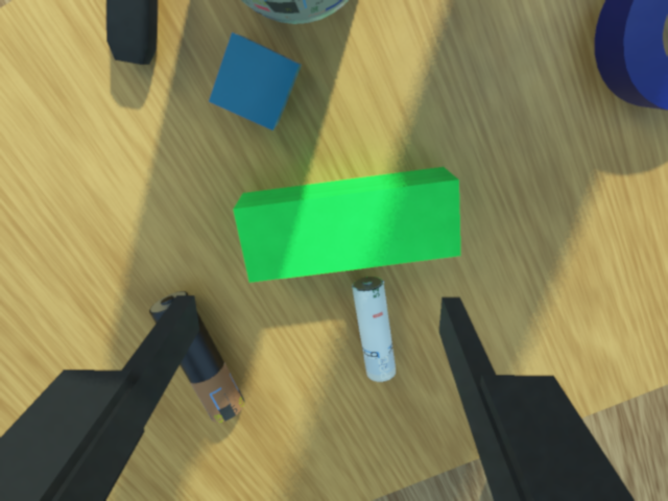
What depth does the camera see the block @ 350,223 at (centimetres)? 18.0 cm.
Tell me how far it is between the block @ 350,223 and the battery @ 374,328. (Unit: centimetres) 5.6 cm.
what is distance of the battery @ 374,328 to the camera
(Unit: centimetres) 20.9 cm.
How far away does point 31,263 sit from the point where this was shot (centimetres)? 20.9 cm.
